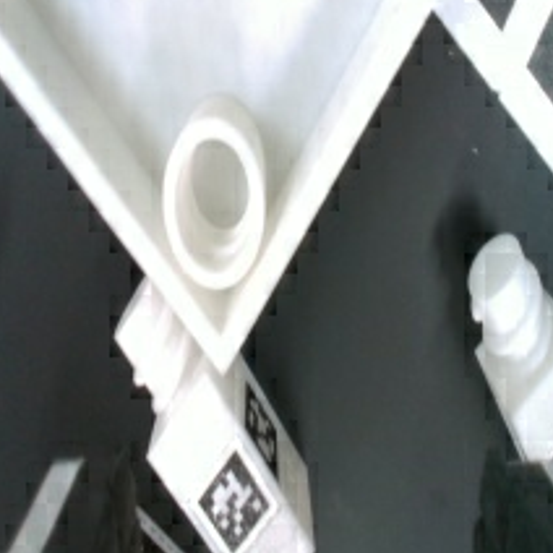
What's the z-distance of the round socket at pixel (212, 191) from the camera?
Around 16.3 cm.

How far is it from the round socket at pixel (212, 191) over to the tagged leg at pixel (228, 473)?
Around 6.3 cm.

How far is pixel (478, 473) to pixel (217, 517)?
Around 12.4 cm.

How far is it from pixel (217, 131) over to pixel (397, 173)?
Around 7.6 cm.

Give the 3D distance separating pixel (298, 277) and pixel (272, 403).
Around 3.6 cm.

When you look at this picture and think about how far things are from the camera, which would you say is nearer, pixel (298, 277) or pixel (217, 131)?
Pixel (217, 131).

